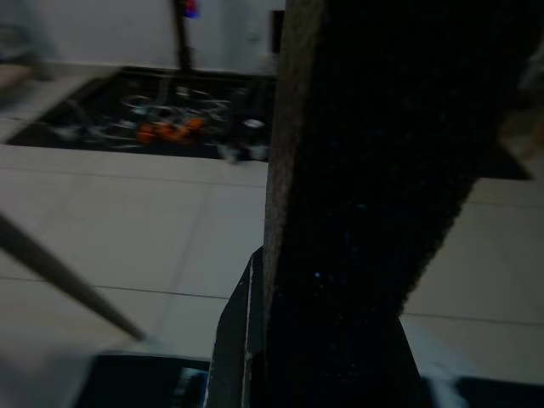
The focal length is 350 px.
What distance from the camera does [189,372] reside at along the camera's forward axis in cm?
83.6

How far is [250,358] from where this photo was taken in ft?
0.204

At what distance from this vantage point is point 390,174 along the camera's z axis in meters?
0.048

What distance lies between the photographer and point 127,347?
877 millimetres

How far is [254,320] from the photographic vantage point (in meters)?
0.069

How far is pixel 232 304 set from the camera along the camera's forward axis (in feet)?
0.258

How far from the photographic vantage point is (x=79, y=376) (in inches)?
32.54

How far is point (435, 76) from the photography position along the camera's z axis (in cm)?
4.4
